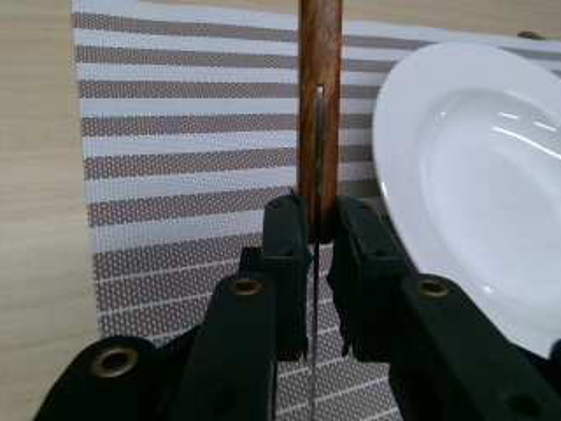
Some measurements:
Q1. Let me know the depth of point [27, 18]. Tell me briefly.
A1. Looking through the camera, point [27, 18] is about 19.4 cm away.

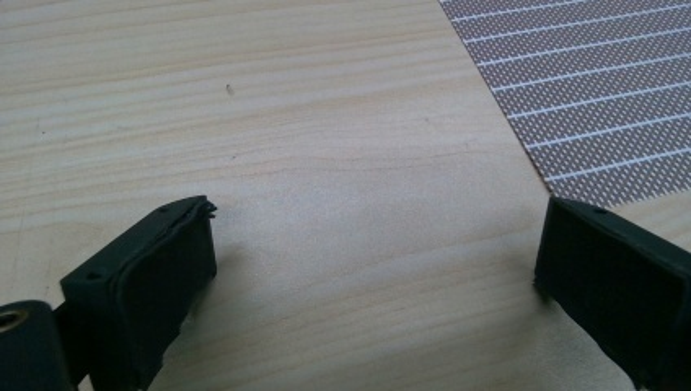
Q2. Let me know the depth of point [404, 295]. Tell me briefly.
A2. Looking through the camera, point [404, 295] is about 9.3 cm away.

